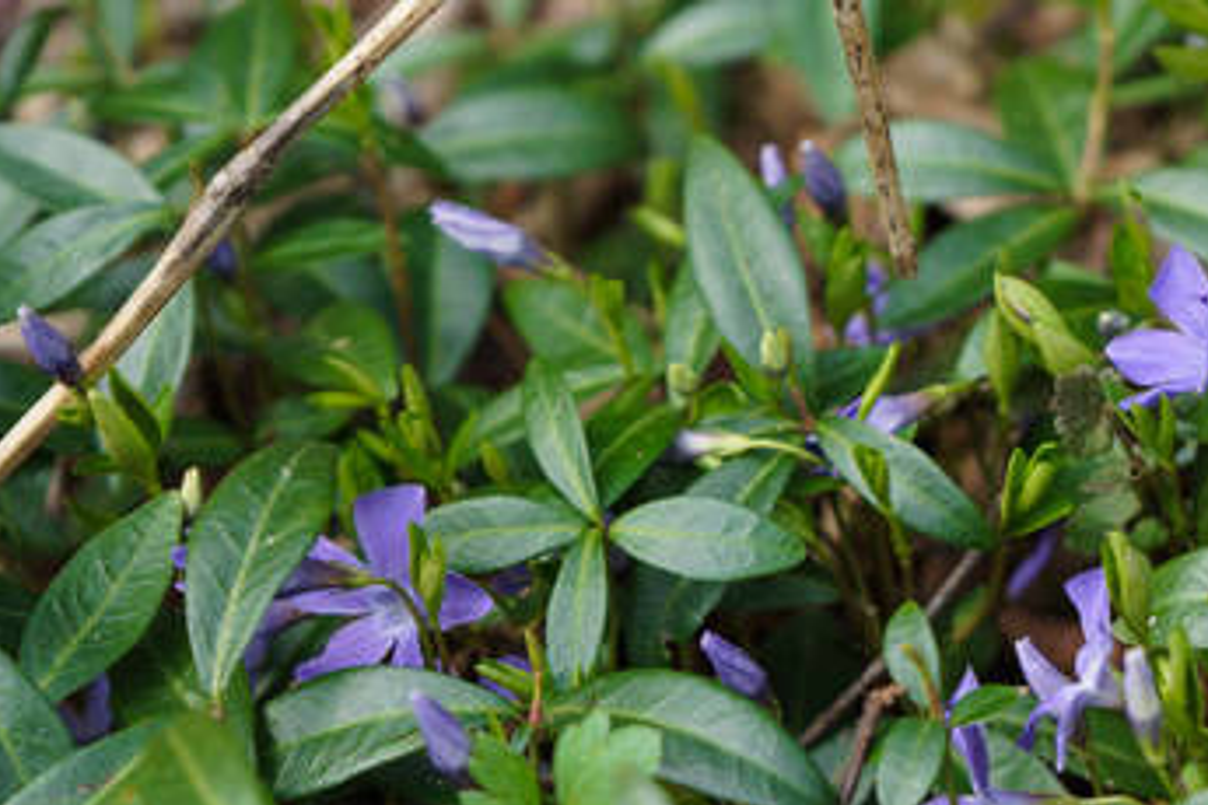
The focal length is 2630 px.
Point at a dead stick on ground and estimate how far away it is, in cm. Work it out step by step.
Pixel: (877, 663)
Edges: (803, 743), (978, 551)
Size in pixels = √((978 − 803)² + (743 − 551)²) = 260 px
Actual size ≈ 3.9 cm
Depth = focal length × actual size / size in pixels = 2630 × 3.9 / 260 = 39.5 cm
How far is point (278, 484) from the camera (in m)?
0.364
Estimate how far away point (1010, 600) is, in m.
0.405
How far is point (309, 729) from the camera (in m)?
0.357
